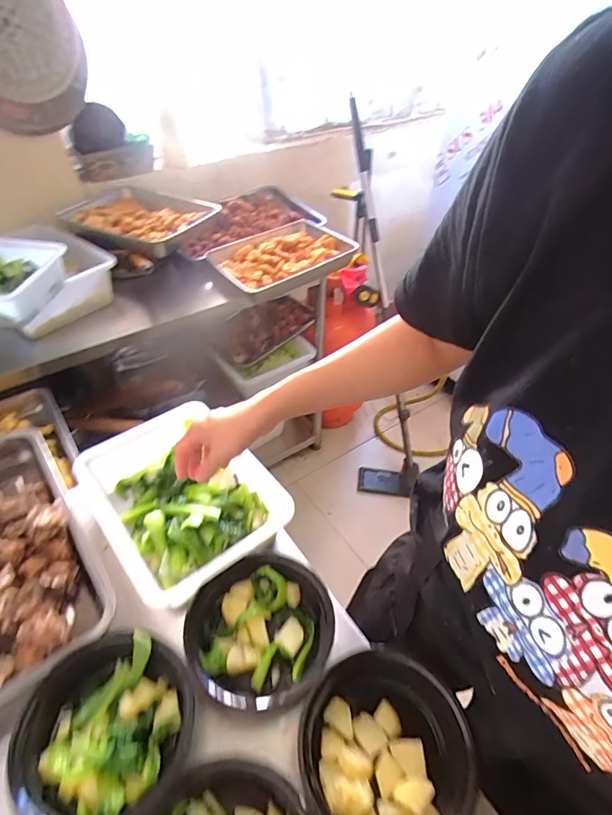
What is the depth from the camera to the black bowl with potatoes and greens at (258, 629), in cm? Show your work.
Edge pixels: (259, 552), (258, 715)
True size across the line of sight ≈ 18.7 cm
Apparent size = √((259 - 258)² + (715 - 552)²) = 163 px
Focal length ≈ 430 px
Depth = focal length · true size / apparent size = 430 · 18.7 / 163 = 49.3 cm
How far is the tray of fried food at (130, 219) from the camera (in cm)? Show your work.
Edge pixels: (58, 219), (221, 208)
True size across the line of sight ≈ 44.6 cm
Apparent size = √((221 - 58)² + (219 - 208)²) = 163 px
Depth = focal length · true size / apparent size = 430 · 44.6 / 163 = 117.7 cm
